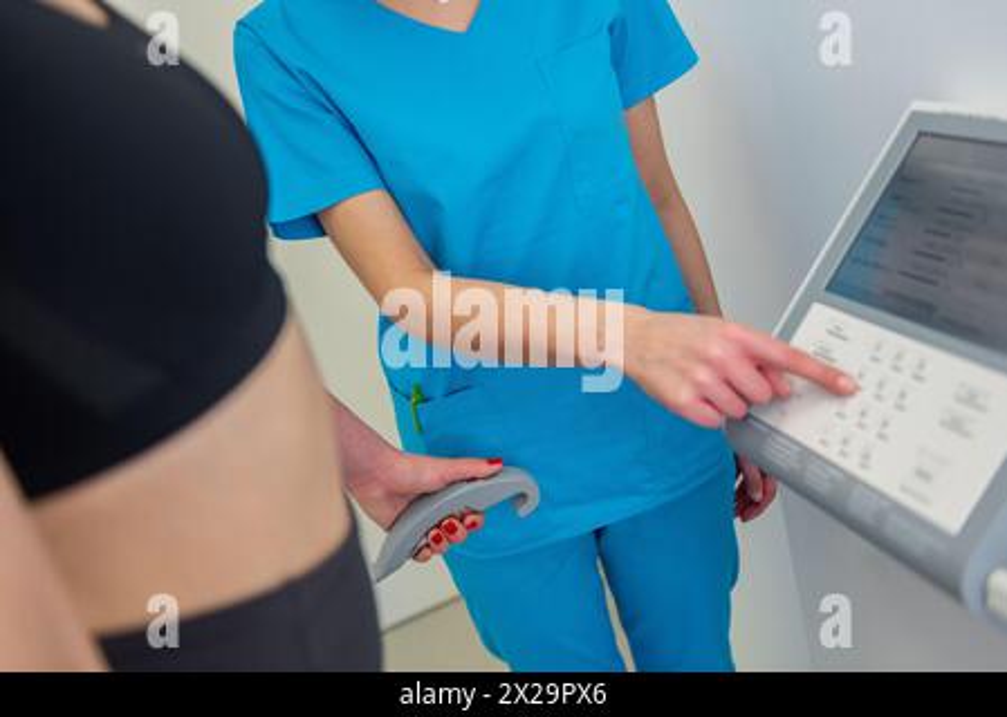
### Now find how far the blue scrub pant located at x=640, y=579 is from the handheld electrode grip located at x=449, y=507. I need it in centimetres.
Approx. 30cm

